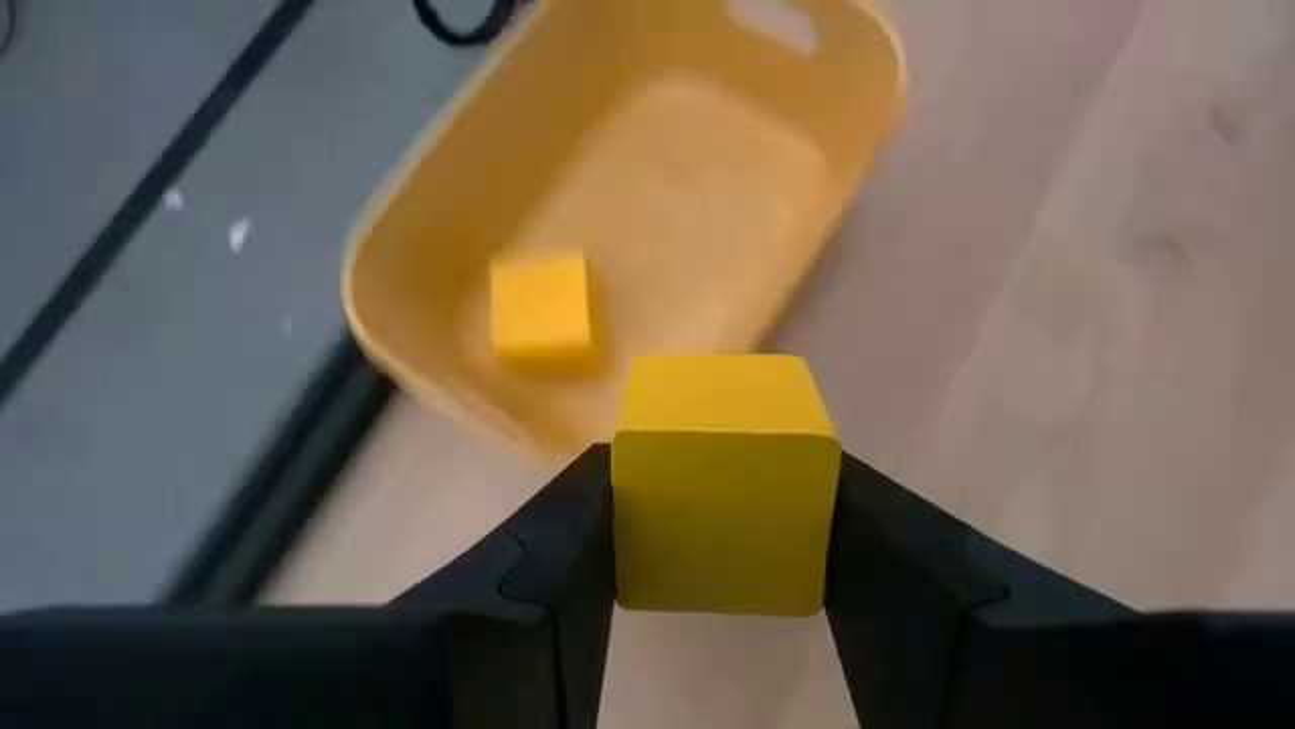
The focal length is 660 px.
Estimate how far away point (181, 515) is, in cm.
23.6
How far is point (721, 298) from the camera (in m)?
0.215
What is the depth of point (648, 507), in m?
0.087
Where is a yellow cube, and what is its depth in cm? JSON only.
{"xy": [723, 480], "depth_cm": 8.5}
